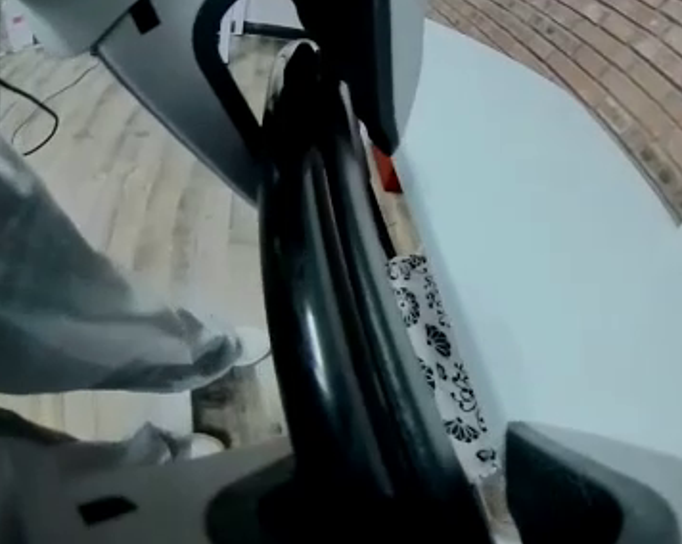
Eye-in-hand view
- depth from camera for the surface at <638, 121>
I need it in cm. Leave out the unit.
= 36.3
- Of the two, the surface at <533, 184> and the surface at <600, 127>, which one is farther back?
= surface at <600, 127>
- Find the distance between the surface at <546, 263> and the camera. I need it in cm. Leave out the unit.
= 15.8
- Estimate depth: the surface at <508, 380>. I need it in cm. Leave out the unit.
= 11.3
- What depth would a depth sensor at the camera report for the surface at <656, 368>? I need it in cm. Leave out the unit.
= 12.5
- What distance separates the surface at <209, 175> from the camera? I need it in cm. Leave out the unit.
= 113.2
